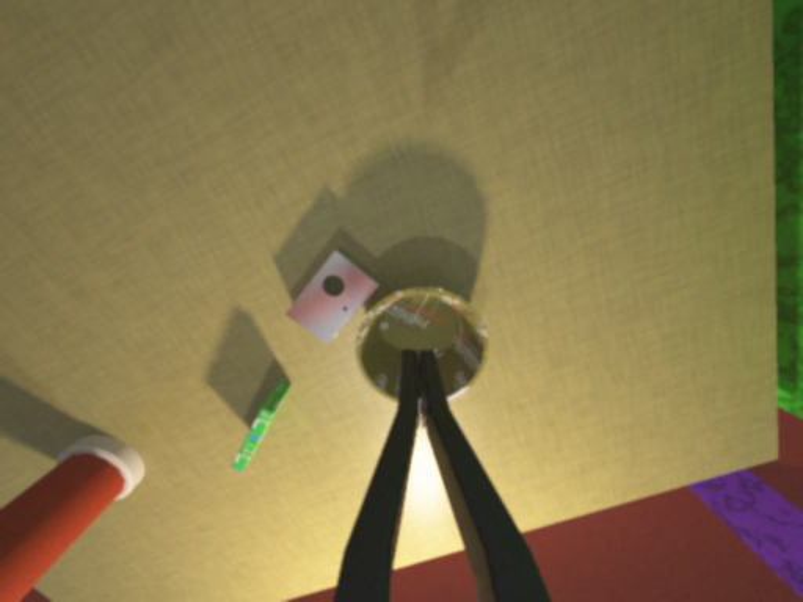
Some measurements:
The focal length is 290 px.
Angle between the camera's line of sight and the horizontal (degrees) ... 71
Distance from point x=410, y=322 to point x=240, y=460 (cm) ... 23
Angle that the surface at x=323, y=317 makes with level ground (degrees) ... 0
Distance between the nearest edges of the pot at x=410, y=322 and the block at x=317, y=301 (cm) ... 1
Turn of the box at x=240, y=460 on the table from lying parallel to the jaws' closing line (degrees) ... 60
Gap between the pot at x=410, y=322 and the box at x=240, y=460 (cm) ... 10
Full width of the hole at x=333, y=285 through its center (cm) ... 2
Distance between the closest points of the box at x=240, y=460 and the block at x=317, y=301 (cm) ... 8
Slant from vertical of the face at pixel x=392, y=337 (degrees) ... 89
